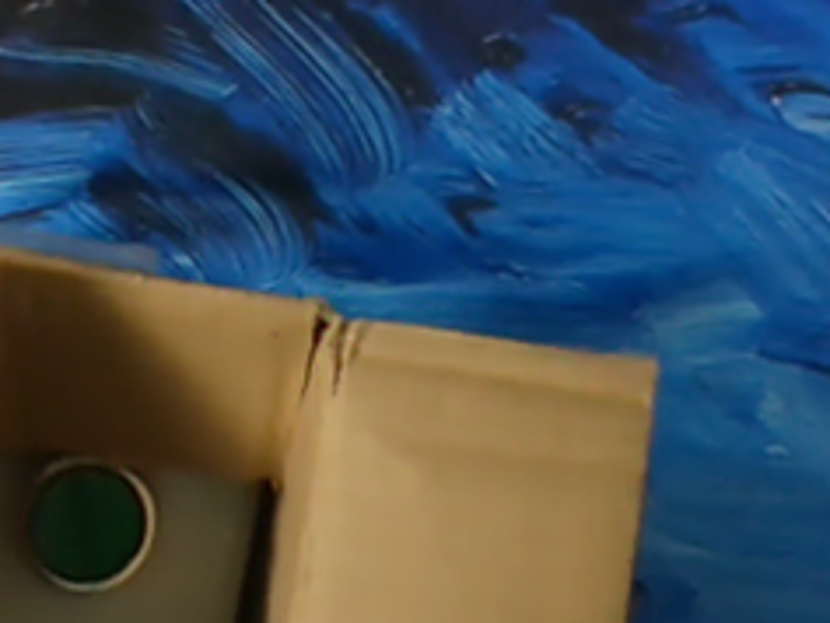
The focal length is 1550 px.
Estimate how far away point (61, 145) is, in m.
0.413
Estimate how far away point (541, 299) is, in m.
0.413
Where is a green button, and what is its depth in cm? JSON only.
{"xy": [89, 512], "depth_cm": 32.3}
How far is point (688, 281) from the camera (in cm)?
41.4
